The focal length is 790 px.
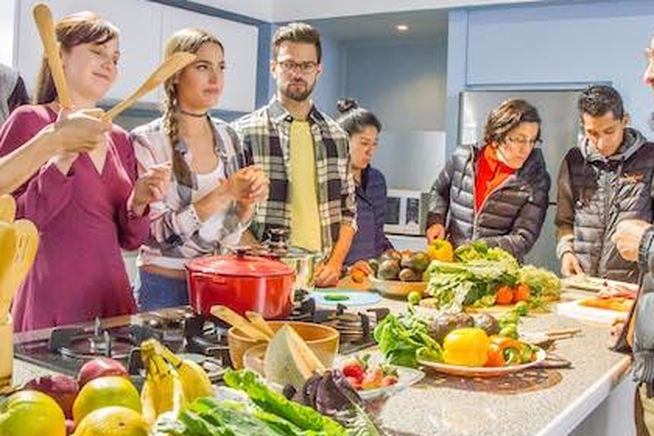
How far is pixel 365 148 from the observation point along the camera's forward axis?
3.21 metres

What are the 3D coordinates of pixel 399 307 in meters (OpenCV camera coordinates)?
(0.18, 0.22, 1.96)

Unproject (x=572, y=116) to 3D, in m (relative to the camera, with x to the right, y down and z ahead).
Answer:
(1.18, -0.49, 3.78)

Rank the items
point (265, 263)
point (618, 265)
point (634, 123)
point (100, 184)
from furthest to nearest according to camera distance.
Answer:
1. point (634, 123)
2. point (618, 265)
3. point (100, 184)
4. point (265, 263)

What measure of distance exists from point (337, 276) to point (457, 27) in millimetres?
2382

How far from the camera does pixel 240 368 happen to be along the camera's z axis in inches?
47.2

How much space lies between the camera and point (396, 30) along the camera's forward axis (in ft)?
16.3

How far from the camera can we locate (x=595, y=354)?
1587mm

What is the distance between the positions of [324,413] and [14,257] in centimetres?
40

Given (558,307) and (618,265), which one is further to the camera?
(618,265)

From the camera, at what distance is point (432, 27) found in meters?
4.77

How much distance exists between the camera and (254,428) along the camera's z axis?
0.78m

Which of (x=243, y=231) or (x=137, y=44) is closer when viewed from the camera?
(x=243, y=231)

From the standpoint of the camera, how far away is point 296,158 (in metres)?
2.54

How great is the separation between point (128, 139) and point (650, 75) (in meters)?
1.18

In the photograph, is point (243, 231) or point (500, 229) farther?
point (500, 229)

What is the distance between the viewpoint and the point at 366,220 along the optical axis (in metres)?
3.20

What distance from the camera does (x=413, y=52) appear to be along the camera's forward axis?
17.6 feet

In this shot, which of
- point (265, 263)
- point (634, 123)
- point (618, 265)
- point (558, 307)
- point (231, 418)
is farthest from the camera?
point (634, 123)

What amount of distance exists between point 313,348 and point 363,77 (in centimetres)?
460

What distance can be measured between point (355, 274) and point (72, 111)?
111 centimetres

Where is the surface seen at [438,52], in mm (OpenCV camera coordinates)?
(748, -1114, 5286)

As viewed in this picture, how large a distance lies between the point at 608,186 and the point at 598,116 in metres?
0.28
